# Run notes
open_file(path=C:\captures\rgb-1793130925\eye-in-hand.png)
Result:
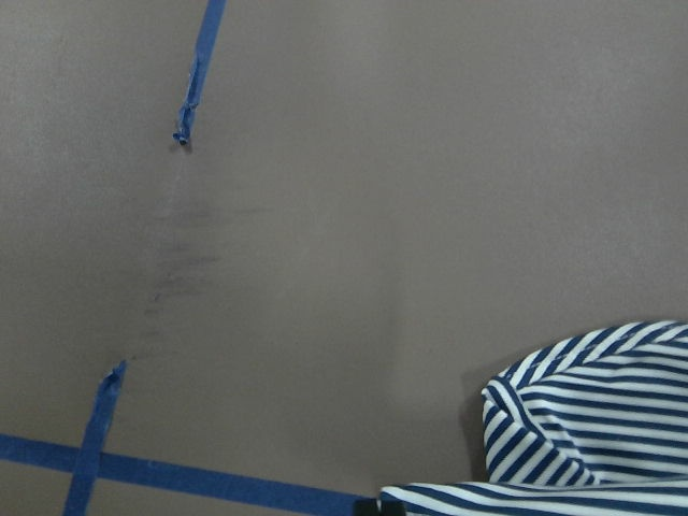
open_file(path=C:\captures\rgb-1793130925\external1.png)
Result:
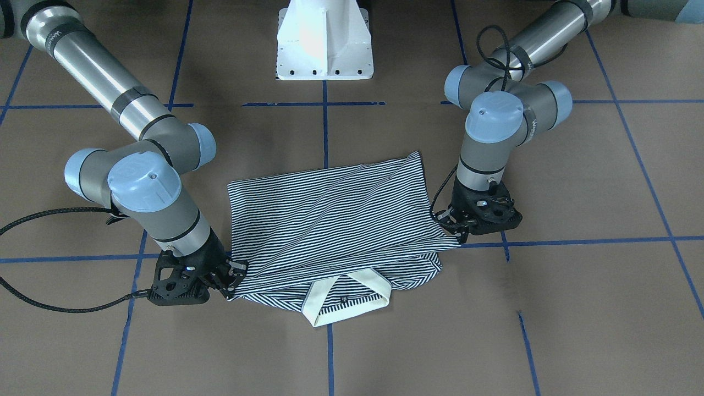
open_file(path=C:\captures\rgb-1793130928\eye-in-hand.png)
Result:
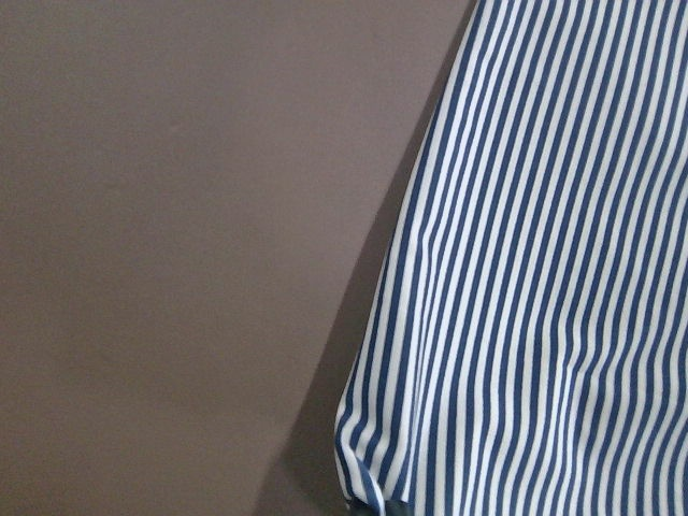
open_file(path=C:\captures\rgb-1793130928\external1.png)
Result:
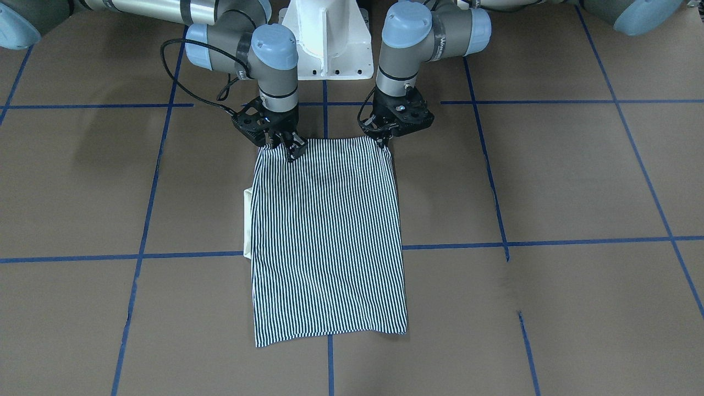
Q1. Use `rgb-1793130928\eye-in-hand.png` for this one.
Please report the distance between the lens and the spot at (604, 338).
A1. 20.7 centimeters

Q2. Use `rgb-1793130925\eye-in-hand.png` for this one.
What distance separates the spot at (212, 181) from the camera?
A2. 24.5 centimeters

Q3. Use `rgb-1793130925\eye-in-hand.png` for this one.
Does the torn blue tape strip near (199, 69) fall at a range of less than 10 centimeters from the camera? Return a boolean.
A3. False

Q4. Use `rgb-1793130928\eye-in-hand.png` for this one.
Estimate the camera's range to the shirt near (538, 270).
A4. 20.8 centimeters

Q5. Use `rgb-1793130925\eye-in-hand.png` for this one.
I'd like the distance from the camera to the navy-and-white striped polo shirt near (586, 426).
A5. 20.3 centimeters

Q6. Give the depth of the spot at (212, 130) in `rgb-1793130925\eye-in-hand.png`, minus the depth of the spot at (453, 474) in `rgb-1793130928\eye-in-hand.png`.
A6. 5.7 centimeters

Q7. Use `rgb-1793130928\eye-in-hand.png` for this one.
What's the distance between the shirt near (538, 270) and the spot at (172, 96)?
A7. 16.6 centimeters

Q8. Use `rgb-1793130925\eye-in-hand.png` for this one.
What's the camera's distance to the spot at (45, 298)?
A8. 23.0 centimeters

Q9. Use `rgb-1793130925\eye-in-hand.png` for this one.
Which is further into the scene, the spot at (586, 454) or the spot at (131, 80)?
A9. The spot at (131, 80)

